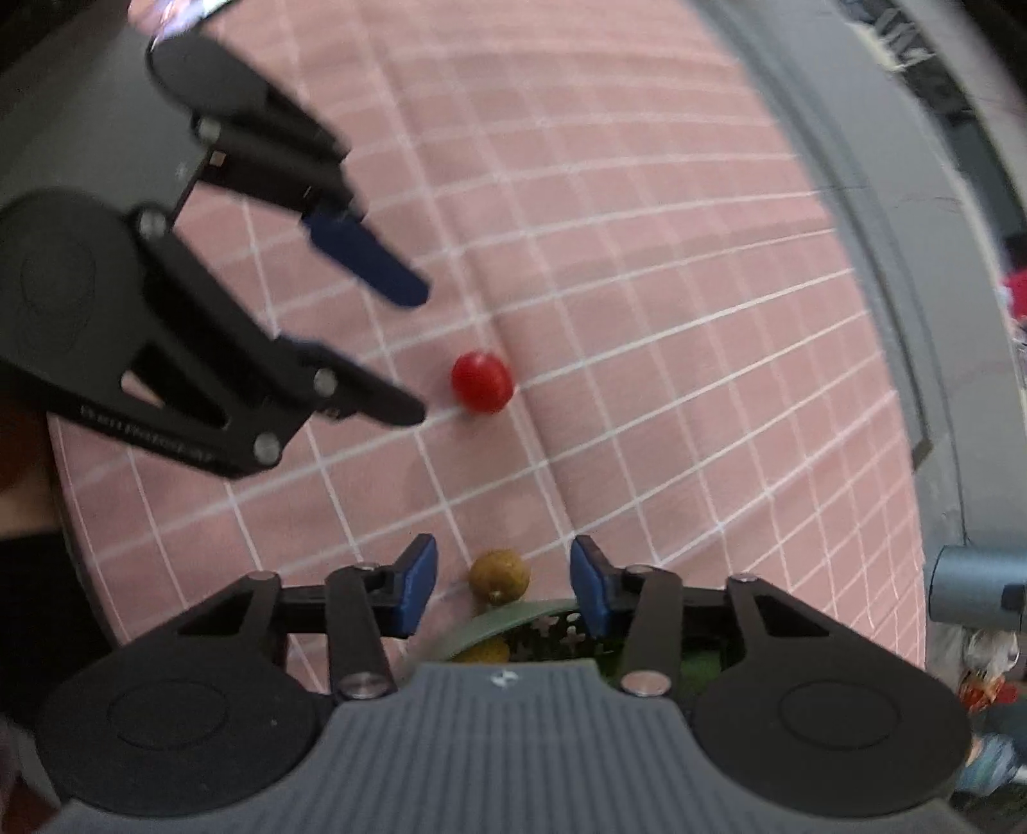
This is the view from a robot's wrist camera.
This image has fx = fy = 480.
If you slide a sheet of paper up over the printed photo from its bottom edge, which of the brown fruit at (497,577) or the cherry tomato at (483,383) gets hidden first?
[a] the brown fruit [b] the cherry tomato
a

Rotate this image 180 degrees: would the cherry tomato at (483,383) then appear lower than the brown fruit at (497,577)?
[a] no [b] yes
b

